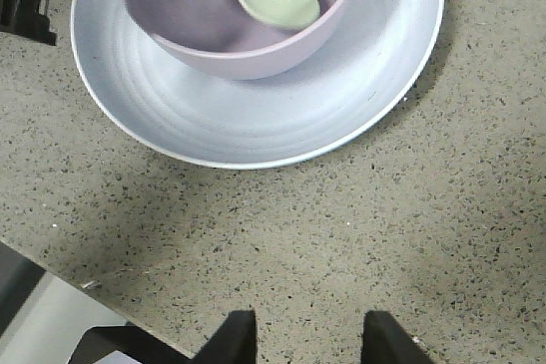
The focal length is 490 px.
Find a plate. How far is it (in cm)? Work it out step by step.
Position in the image: (293, 111)
Edge pixels: (86, 84), (411, 84)
Apparent size = 411 − 86 = 325 px
Real size ≈ 18.1 cm
Depth = focal length × real size / apparent size = 490 × 18.1 / 325 = 27.3 cm
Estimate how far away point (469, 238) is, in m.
0.268
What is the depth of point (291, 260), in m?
0.271
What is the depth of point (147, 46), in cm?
31.0
